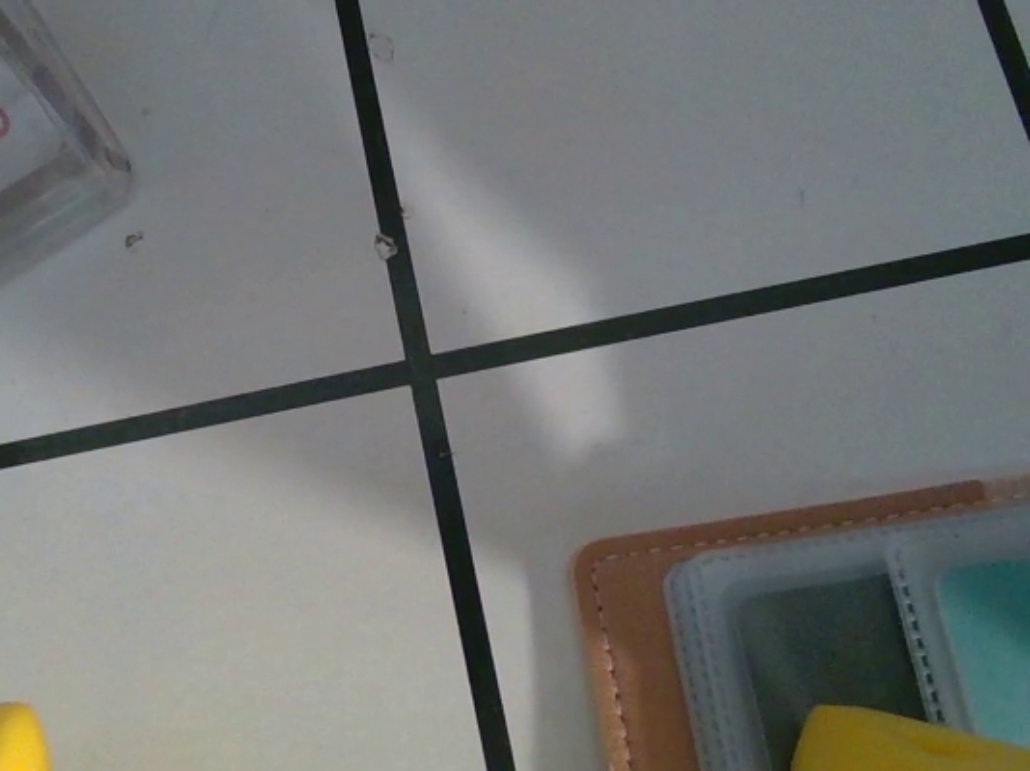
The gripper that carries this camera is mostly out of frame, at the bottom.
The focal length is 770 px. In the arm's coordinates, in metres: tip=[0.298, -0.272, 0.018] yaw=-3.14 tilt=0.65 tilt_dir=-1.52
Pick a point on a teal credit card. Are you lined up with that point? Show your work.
Teal credit card: at (984, 598)
Where the gripper would land if lowered straight down: (423, 728)
Error right in the image ≈ 0.073 m
Error up in the image ≈ 0.018 m
Image right, in the arm's axes = (cos(yaw), sin(yaw)) = (cos(-3.14), sin(-3.14)) = (-1.000, -0.002)
Image up, in the arm's axes = (-sin(yaw), cos(yaw)) = (0.002, -1.000)
Move = error right × image right + error up × image up = 0.073 × (-1.000, -0.002) + 0.018 × (0.002, -1.000) = (-0.073, -0.018) m
Target = tip + move = (0.298, -0.272) + (-0.073, -0.018) = (0.225, -0.290) m
Length of the move = √((-0.073)² + (-0.018)²) = 0.075 m
Lined up (within 0.02 m)? 0.075 ≥ 0.02, so no
